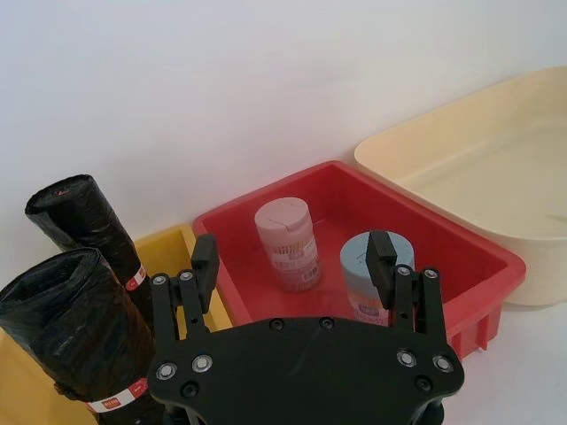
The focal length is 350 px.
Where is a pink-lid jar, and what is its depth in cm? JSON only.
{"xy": [284, 225], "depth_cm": 30.4}
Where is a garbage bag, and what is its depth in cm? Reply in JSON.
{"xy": [67, 312], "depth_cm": 15.5}
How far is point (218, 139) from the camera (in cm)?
35.6
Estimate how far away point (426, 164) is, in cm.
47.7
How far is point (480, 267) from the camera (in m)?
0.247
